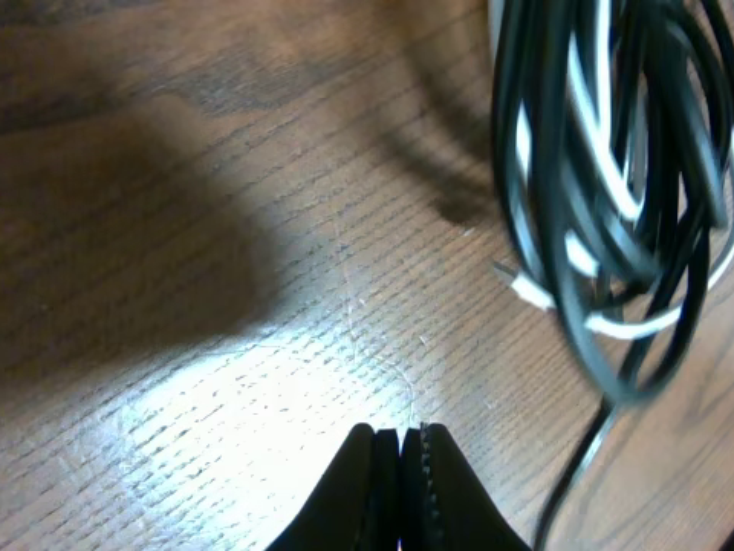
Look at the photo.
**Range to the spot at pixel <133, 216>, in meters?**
0.097 meters

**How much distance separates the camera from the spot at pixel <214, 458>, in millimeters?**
118 millimeters

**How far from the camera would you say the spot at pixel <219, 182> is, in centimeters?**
10.3 centimeters

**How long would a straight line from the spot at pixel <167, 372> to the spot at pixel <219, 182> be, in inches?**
1.6 inches

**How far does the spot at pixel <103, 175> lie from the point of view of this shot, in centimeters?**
9.3 centimeters

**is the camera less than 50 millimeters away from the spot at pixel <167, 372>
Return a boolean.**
False

